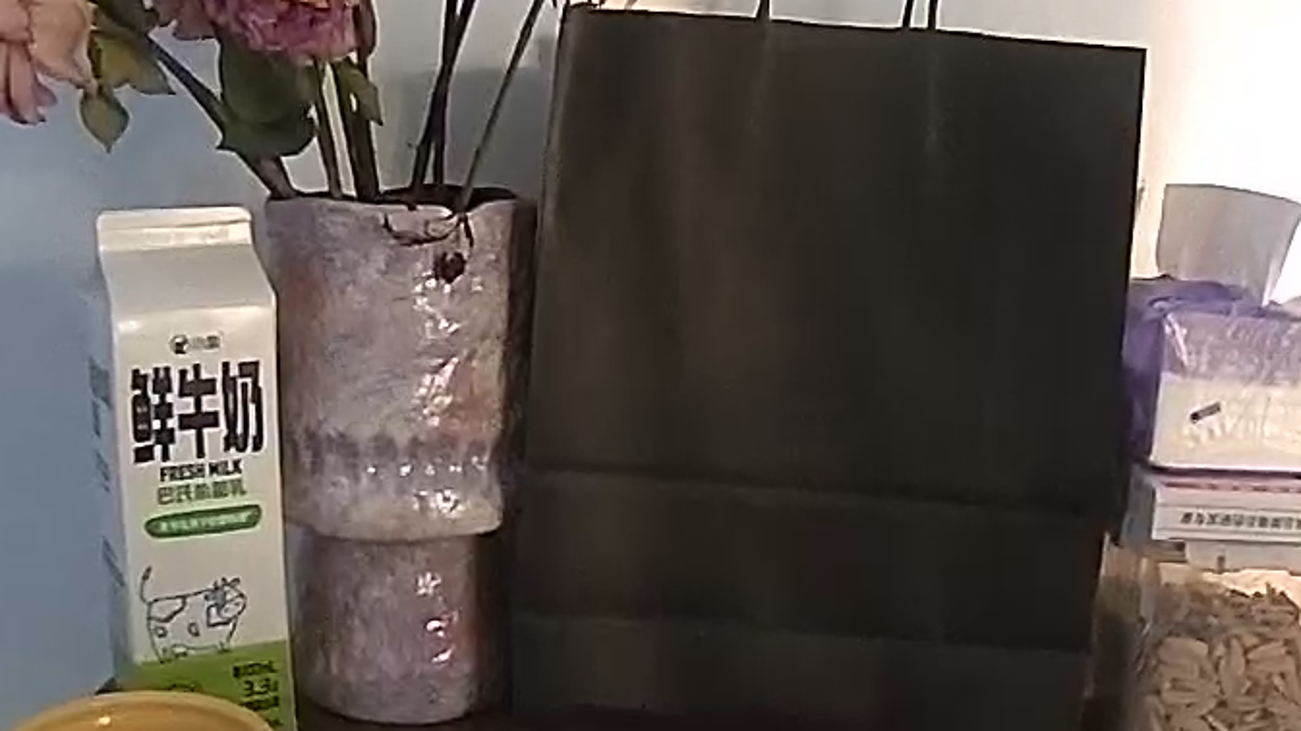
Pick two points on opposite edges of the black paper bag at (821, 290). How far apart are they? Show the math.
True span ~ 24.9 cm
Endpoints: (537, 269), (1121, 313)
Apparent span = sqrt((1121 - 537)**2 + (313 - 269)**2) = 586 px
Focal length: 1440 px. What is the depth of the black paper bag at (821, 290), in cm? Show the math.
Distance = focal length * true span / apparent span = 1440 * 24.9 / 586 = 61.2 cm
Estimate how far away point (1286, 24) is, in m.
0.68
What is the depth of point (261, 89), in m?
0.58
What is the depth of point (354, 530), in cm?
61.9
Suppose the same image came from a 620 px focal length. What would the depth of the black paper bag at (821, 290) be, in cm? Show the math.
Distance = focal length * true span / apparent span = 620 * 24.9 / 586 = 26.3 cm
